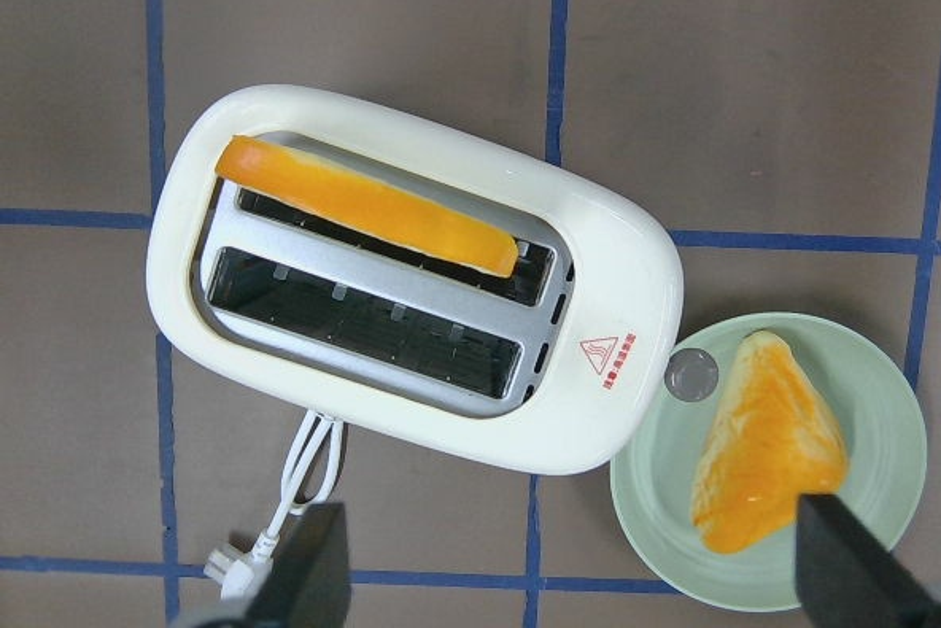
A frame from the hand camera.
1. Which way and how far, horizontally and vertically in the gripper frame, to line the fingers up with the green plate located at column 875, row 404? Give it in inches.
Shift 8.7 inches to the right and 2.8 inches down.
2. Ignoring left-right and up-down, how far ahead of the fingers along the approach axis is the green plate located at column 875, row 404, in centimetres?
It's 30.6 centimetres.
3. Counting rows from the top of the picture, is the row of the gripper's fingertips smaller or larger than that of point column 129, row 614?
The row number is smaller for the gripper's fingertips.
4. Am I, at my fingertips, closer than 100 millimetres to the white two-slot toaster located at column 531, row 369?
no
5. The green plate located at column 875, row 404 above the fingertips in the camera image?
Yes.
